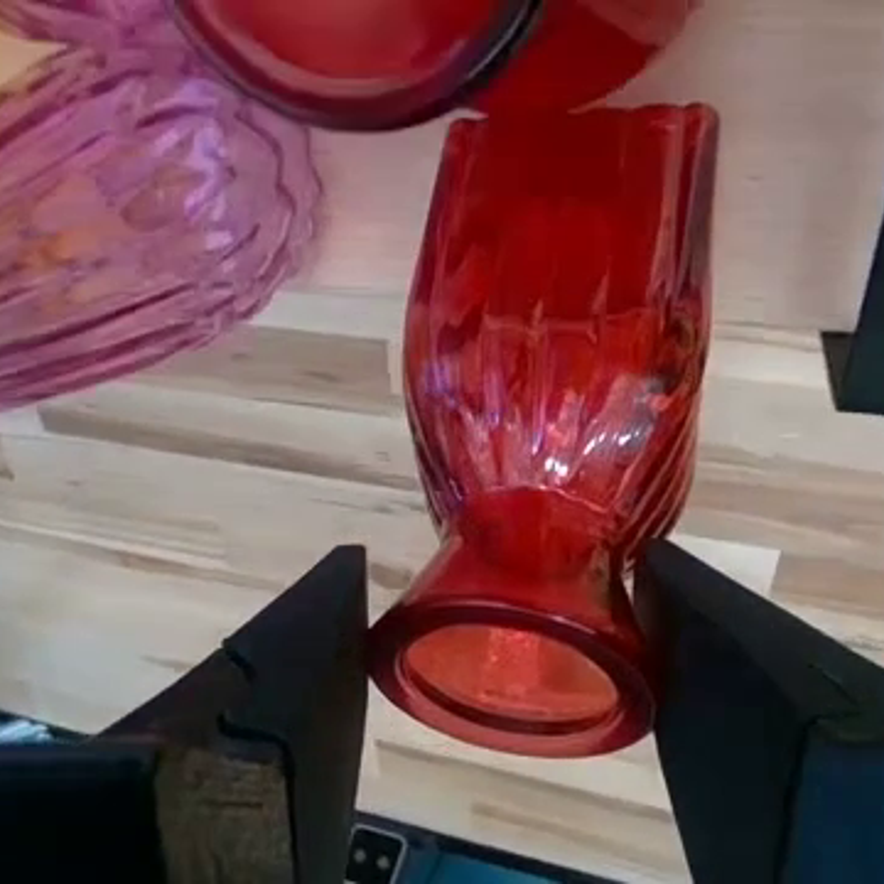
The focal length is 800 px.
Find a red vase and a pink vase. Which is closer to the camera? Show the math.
Red vase: at (561, 298), depth ≈ 10.3 cm
Pink vase: at (92, 232), depth ≈ 14.0 cm
Compare the depths: 10.3 < 14.0
Closer to the camera: red vase
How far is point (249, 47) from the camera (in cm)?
8.7
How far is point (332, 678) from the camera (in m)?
0.08
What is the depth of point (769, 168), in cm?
16.1
